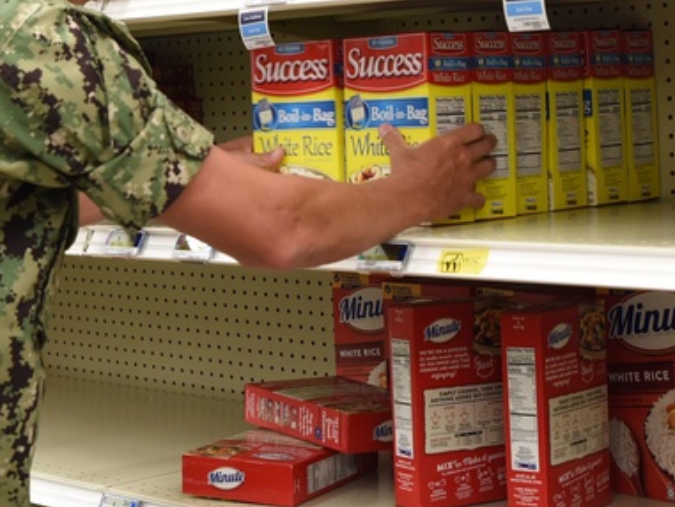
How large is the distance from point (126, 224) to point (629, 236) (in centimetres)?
67

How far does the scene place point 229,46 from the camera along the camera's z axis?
133 inches

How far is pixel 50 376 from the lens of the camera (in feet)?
12.9

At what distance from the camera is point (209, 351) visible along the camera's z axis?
3.50m

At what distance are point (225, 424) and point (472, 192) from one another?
110cm

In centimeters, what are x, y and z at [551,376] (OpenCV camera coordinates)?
(31, 18, 231)

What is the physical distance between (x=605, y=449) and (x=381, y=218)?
0.59 meters

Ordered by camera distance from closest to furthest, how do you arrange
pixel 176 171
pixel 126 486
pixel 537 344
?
pixel 176 171 → pixel 537 344 → pixel 126 486

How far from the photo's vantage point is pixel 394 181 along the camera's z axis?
7.14 feet

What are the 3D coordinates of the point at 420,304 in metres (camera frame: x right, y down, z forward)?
(0.13, 0.08, 2.44)

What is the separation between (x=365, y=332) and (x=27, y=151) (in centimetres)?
112

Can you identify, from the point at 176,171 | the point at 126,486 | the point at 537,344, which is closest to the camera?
the point at 176,171

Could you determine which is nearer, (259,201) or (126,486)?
(259,201)

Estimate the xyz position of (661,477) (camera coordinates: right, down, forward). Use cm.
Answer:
(49, 34, 243)

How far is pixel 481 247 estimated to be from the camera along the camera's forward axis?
2.14 meters

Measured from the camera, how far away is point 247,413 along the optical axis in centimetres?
284

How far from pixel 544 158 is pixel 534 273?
43 cm

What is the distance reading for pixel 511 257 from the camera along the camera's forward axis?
2.09 meters

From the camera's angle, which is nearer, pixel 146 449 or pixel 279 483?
pixel 279 483

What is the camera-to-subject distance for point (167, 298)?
3.61 meters

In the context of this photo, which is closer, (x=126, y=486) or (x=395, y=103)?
(x=395, y=103)

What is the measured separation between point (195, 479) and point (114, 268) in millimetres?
1179

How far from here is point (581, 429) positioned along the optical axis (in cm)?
238
